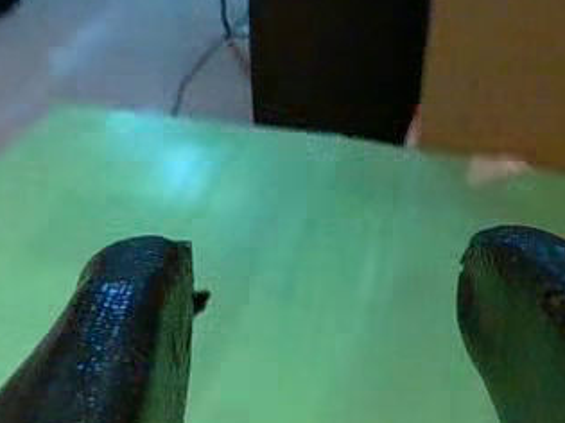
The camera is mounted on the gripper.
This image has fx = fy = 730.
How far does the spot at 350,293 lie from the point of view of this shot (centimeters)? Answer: 39.1
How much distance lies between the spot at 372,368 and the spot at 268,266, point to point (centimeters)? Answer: 9.1
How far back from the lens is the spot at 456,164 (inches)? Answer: 19.5
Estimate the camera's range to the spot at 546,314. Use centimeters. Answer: 7.7
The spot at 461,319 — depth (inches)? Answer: 4.3
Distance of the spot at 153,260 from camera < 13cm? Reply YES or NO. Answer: YES.
